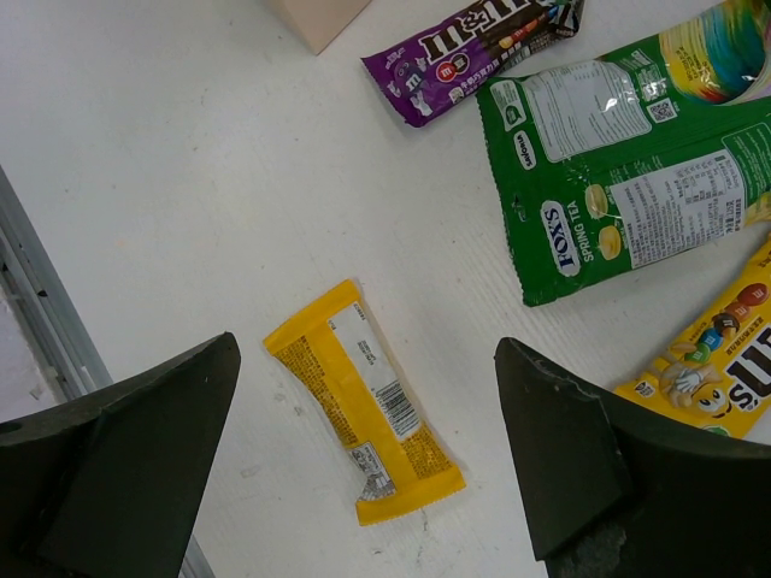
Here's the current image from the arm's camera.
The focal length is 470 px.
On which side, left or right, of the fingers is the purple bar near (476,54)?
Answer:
Right.
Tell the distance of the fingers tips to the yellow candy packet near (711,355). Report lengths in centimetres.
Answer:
20.7 centimetres.
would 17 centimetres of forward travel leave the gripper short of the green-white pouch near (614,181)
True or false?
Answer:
False.
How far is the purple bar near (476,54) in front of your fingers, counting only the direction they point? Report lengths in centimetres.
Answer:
20.0 centimetres.
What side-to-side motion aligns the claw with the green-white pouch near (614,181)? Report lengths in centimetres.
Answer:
12.8 centimetres to the right.
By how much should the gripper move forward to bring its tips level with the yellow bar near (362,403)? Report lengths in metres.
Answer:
0.041 metres.
